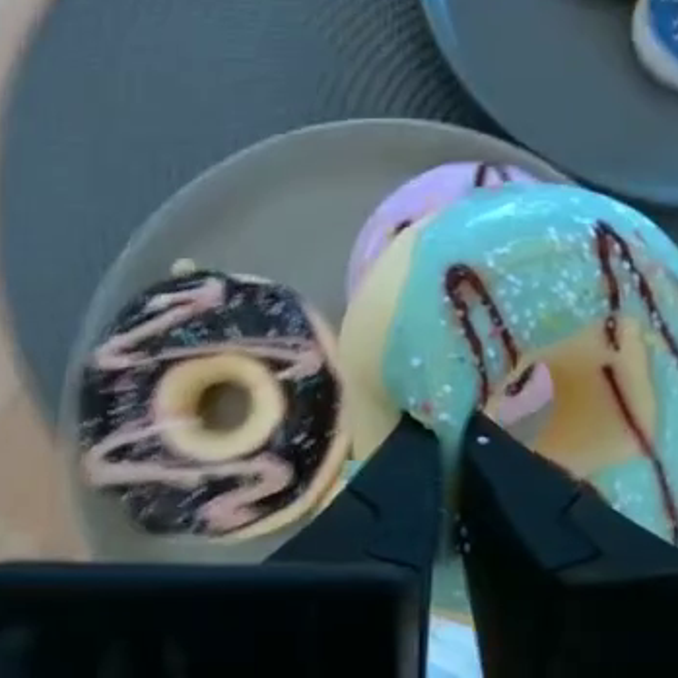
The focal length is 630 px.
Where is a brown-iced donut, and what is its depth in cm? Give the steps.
Pixel: (208, 480)
Endpoints: (203, 538), (226, 274)
Apparent span = √((226 - 203)² + (538 - 274)²) = 265 px
True span ≈ 7.9 cm
Depth = focal length · true span / apparent span = 630 · 7.9 / 265 = 18.8 cm
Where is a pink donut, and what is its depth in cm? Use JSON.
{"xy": [445, 183], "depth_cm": 20.4}
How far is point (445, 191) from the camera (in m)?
0.20
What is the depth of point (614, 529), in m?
0.07
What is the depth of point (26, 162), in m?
0.23
